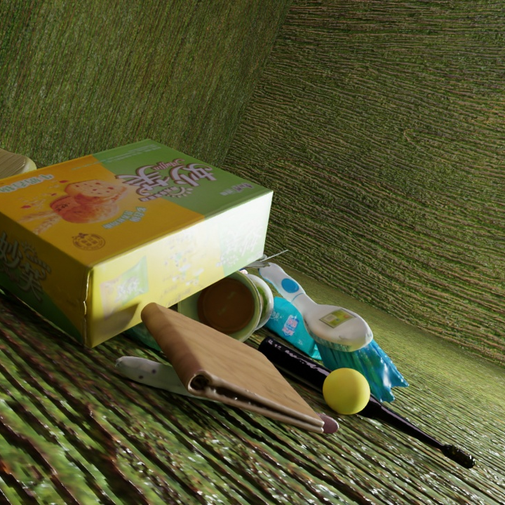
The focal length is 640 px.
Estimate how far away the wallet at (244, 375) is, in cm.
44.5
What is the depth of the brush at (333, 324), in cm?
74.5
